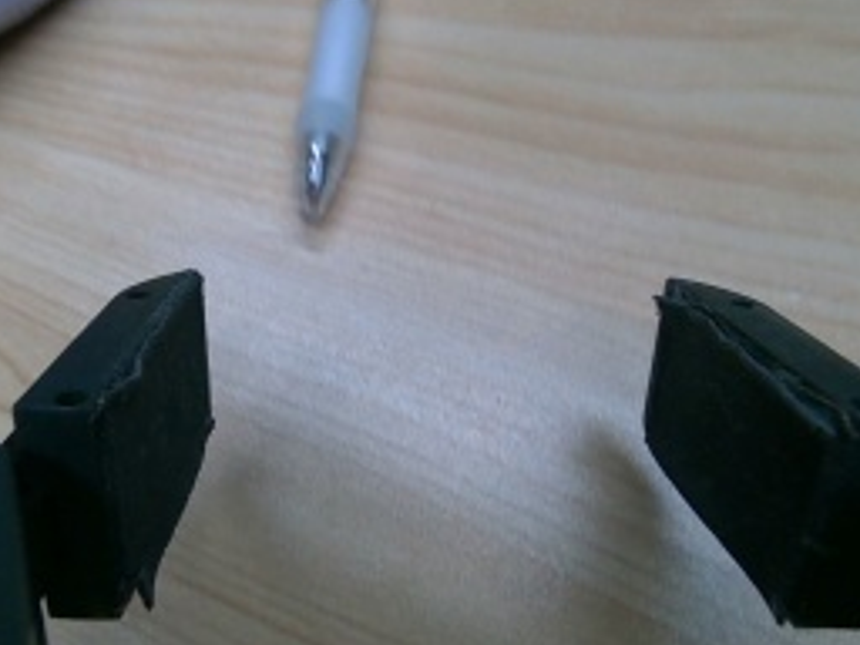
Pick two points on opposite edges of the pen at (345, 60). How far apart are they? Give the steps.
True span ≈ 1.1 cm
Opposite edges: (313, 54), (366, 64)
Span in pixels = √((366 - 313)² + (64 - 54)²) = 54 px
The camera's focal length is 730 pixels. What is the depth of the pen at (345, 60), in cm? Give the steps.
Distance = focal length · true span / span in pixels = 730 · 1.1 / 54 = 14.9 cm
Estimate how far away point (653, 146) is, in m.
0.144
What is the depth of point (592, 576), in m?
0.103
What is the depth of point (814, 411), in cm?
6.7
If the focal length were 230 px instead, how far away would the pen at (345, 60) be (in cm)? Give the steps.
Distance = focal length · true span / span in pixels = 230 · 1.1 / 54 = 4.7 cm
